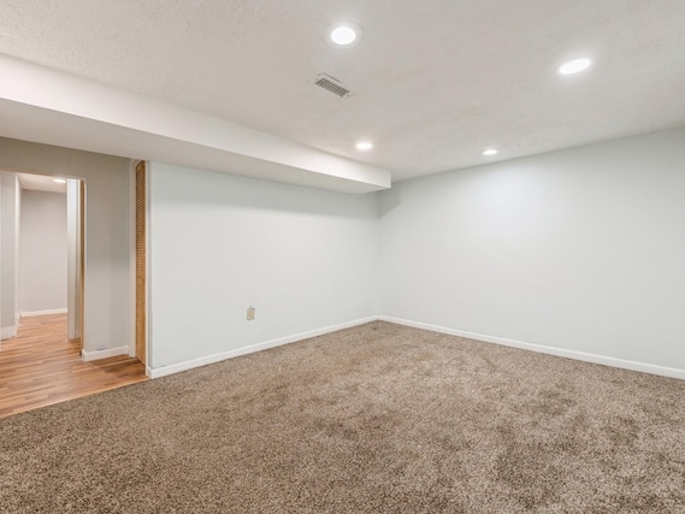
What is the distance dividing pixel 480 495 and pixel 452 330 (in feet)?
10.8

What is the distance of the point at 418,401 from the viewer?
271cm

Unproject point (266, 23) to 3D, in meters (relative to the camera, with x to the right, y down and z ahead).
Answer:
(-0.39, -1.20, 1.67)

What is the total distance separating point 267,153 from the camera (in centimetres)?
327

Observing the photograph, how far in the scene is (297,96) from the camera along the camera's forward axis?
2470 millimetres

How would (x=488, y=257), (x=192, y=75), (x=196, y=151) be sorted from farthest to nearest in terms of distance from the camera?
(x=488, y=257)
(x=196, y=151)
(x=192, y=75)

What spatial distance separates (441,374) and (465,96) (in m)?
2.54

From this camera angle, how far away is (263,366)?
3501 millimetres

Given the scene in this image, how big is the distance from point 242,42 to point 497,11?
4.40 ft

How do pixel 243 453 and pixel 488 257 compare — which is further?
pixel 488 257

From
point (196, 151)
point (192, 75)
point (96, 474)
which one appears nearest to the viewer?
point (96, 474)

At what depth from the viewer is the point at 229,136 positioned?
9.67 ft

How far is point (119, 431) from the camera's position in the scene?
2.22m

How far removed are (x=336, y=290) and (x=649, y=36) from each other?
412cm

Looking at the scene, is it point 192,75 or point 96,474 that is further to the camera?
point 192,75

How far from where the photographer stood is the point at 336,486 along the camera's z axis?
171 cm

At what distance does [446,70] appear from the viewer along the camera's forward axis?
2126 millimetres

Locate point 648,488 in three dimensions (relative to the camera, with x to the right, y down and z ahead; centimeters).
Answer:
(160, 121, 172)

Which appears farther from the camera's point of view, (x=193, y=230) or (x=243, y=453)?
(x=193, y=230)

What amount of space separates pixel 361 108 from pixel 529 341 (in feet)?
11.4

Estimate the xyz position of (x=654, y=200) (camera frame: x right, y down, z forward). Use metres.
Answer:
(3.11, -0.57, 3.29)

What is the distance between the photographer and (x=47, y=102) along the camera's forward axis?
6.70 ft

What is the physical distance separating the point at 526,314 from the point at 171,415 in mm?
4013
